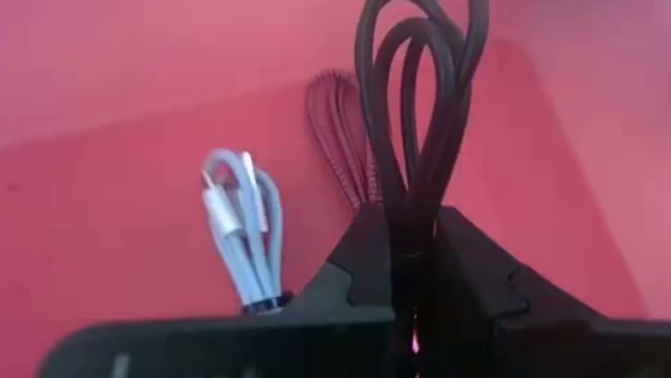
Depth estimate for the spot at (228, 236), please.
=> Close to 0.160 metres.
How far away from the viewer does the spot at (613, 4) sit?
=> Approximately 0.153 metres.
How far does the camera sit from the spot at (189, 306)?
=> That's 0.167 metres.
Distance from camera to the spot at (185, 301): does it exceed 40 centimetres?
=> no
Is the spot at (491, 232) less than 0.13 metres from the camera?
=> no
